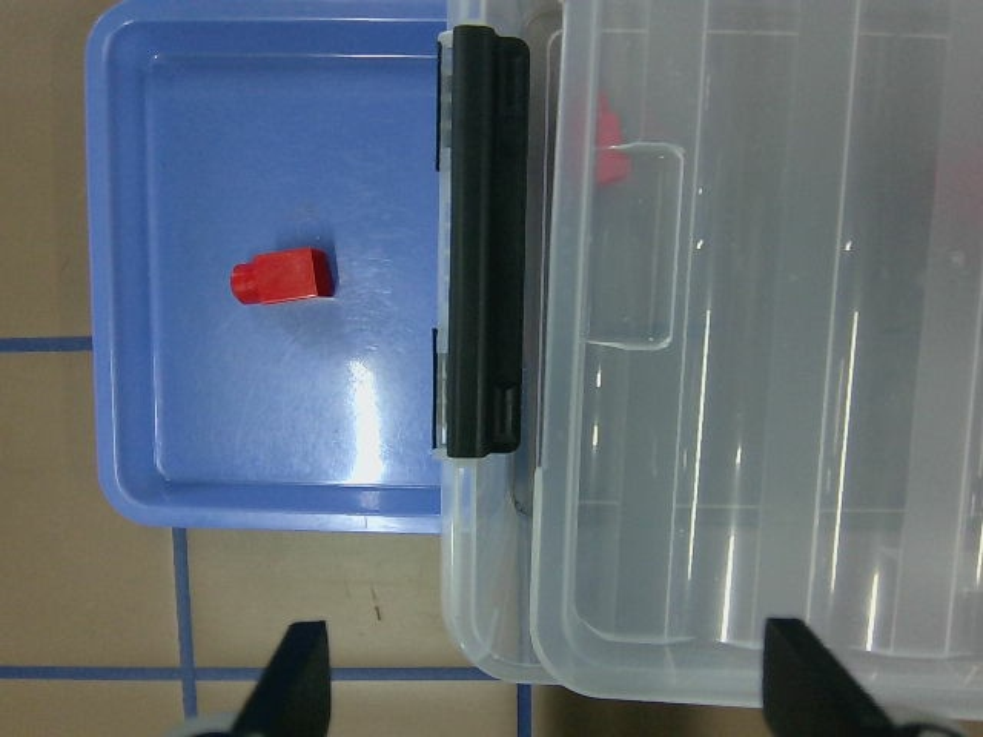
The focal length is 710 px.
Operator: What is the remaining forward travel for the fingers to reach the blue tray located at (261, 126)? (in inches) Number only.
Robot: 12.9
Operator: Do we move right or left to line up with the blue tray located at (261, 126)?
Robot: left
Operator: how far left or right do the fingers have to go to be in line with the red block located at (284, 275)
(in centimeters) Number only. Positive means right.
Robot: -14.6
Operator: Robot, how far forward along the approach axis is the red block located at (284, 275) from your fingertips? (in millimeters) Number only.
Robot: 301
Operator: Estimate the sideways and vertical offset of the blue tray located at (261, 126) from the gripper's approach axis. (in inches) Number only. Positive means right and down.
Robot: (-6.6, -7.3)
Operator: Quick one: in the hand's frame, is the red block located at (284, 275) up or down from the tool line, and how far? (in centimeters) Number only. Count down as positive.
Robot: -8.7
